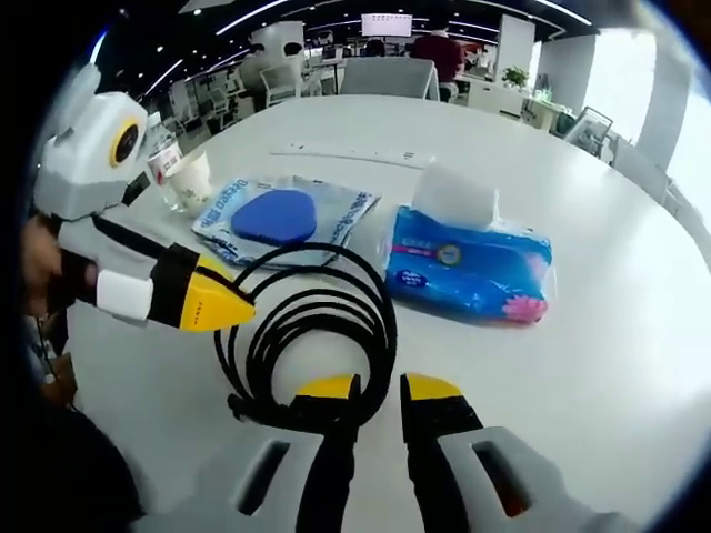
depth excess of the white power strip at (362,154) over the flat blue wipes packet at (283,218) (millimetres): 120
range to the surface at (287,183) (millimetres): 270
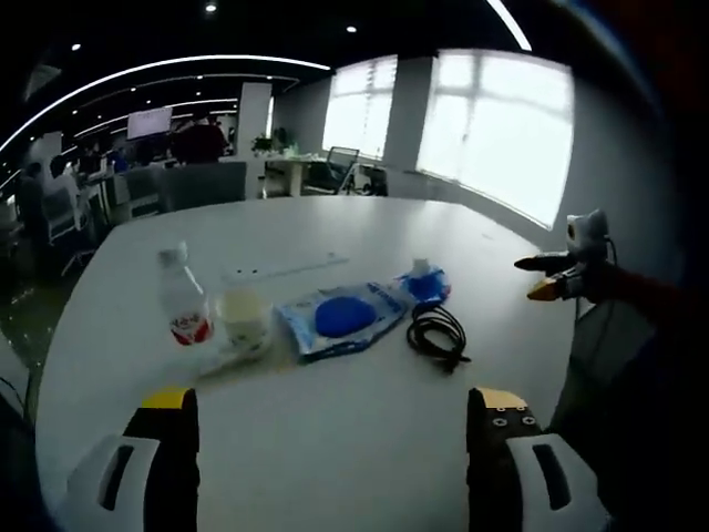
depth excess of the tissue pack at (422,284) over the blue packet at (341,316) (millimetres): 83
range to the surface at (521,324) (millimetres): 438
